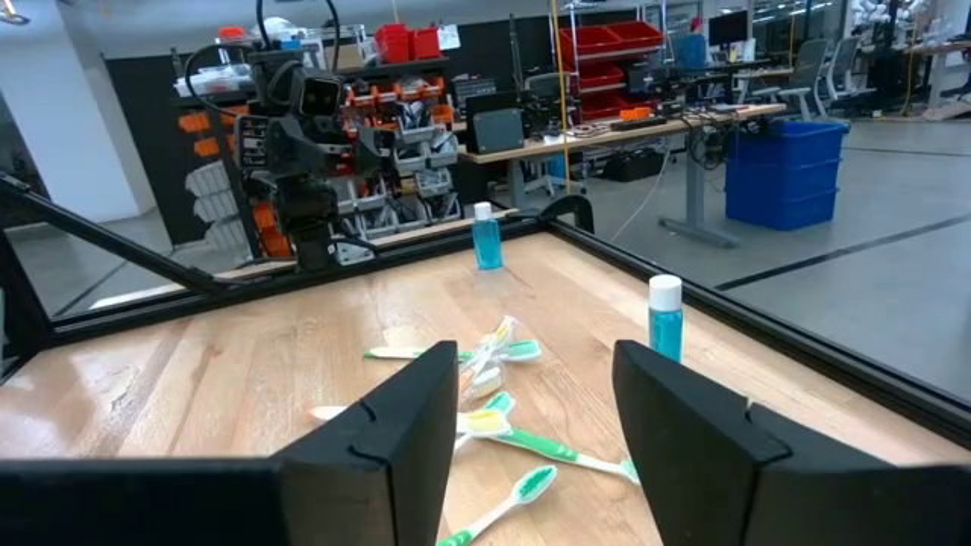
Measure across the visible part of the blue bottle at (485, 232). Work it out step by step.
Physical span ≈ 9.2 cm
Edges: (481, 202), (491, 268)
Span in pixels = √((491 - 481)² + (268 - 202)²) = 67 px
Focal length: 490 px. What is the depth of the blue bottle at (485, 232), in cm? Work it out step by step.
Depth = focal length × physical span / span in pixels = 490 × 9.2 / 67 = 67.3 cm
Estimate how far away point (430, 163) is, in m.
2.294
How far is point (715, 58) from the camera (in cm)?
516.8
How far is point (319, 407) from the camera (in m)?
0.409
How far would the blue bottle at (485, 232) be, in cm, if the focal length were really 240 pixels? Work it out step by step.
Depth = focal length × physical span / span in pixels = 240 × 9.2 / 67 = 33.0 cm
